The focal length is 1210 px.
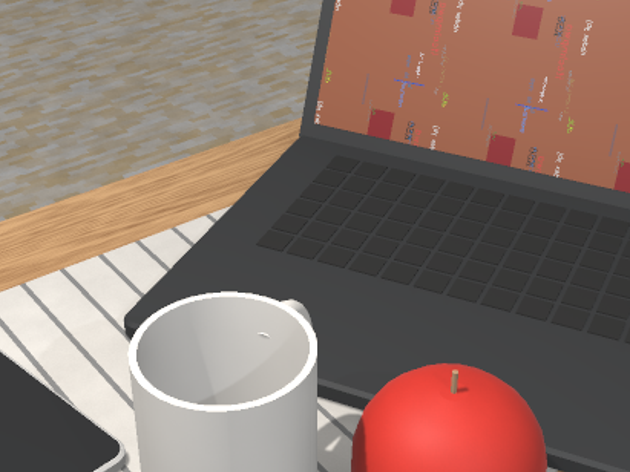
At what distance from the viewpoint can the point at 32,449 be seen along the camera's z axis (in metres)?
0.55

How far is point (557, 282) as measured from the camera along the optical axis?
65.1cm

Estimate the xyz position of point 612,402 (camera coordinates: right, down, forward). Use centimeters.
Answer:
(14.1, 7.9, 57.2)

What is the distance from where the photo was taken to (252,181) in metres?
0.77

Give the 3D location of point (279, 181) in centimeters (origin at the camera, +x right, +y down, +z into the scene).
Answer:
(-2.2, -3.3, 74.1)

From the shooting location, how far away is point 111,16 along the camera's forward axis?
9.412 ft

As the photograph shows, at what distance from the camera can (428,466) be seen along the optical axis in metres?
0.47

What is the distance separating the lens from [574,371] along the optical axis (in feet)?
1.94

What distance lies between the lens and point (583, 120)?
719mm

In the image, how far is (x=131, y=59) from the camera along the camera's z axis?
8.769ft

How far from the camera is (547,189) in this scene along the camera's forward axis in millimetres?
732

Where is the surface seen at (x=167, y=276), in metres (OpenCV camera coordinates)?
(-0.080, 0.022, 0.658)

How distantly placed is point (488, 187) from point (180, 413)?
35.1cm
